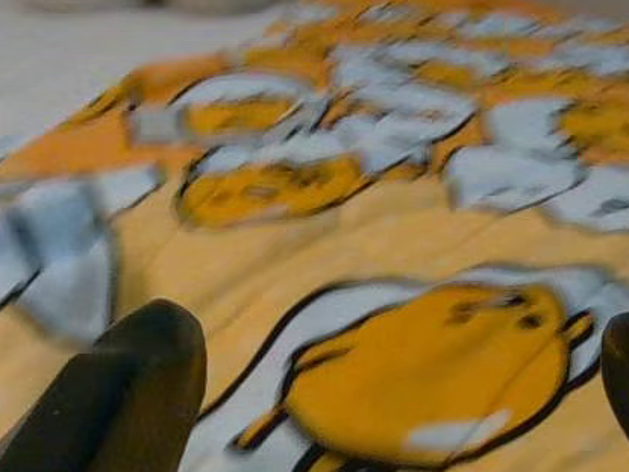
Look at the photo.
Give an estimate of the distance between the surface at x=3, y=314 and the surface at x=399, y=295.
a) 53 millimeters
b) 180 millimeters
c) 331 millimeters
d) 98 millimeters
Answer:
b
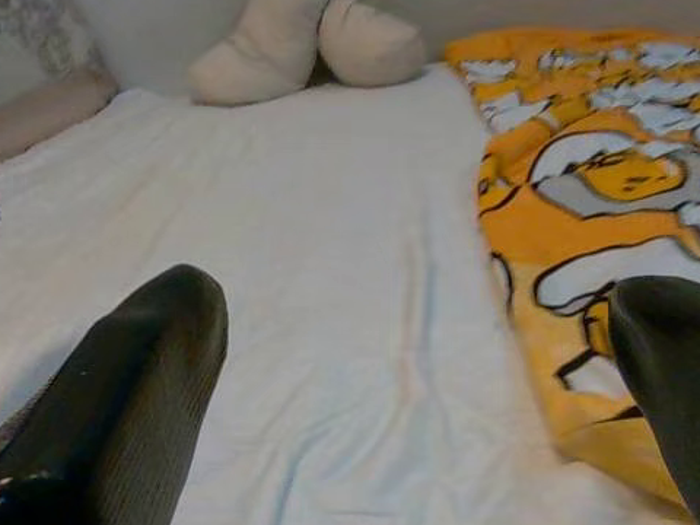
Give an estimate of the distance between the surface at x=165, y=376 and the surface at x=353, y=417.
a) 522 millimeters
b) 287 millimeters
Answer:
b
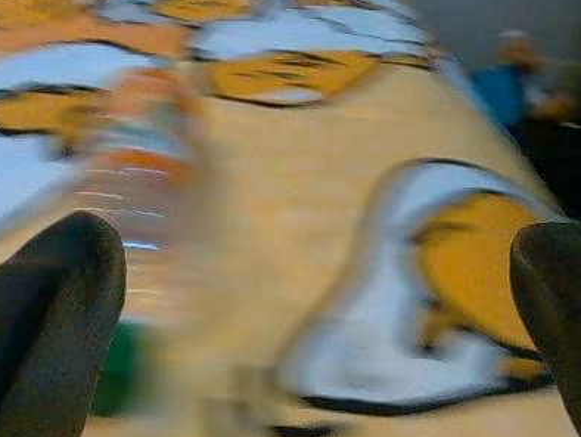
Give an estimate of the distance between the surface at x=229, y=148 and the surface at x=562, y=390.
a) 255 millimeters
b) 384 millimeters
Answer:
a
